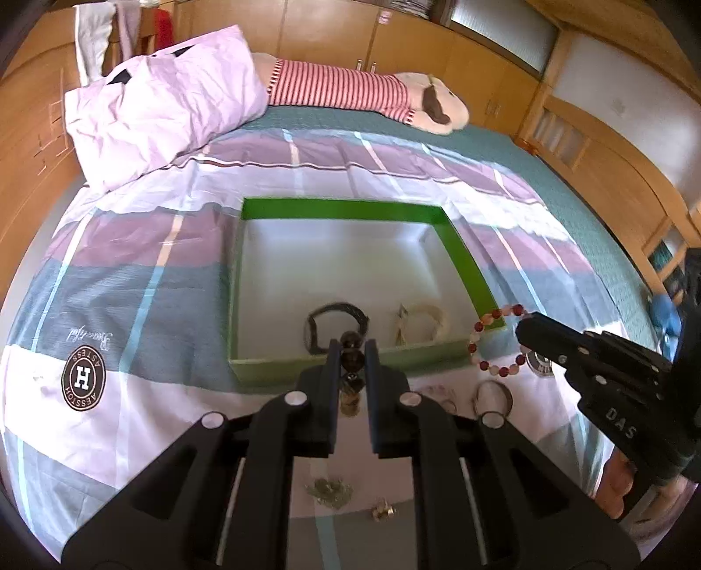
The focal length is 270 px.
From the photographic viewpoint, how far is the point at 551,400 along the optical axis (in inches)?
10.77

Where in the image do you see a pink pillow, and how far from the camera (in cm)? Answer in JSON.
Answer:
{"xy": [162, 105], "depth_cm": 36.1}

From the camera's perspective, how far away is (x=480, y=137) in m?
1.034

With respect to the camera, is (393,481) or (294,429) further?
(393,481)

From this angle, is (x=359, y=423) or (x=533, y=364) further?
(x=533, y=364)

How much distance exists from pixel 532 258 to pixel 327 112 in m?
0.749

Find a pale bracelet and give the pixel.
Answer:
(423,322)

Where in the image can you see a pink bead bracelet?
[434, 393]

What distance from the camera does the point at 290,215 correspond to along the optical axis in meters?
0.334

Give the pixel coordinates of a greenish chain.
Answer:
(329, 487)

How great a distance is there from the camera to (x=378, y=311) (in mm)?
323

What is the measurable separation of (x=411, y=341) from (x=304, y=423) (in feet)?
0.744

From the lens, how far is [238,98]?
523mm

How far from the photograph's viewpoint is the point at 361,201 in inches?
13.35

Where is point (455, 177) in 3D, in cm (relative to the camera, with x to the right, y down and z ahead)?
(26.3, -25.3, 60.7)

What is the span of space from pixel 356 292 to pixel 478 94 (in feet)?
4.579

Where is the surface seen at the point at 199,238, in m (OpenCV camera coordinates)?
(-0.215, -0.058, 0.337)

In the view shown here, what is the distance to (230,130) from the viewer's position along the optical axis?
55.4 cm

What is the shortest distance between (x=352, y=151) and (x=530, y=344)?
0.577 metres

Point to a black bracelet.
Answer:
(335,316)

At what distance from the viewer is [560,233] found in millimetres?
591

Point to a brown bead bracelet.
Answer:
[353,364]

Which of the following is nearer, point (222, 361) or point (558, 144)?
point (222, 361)
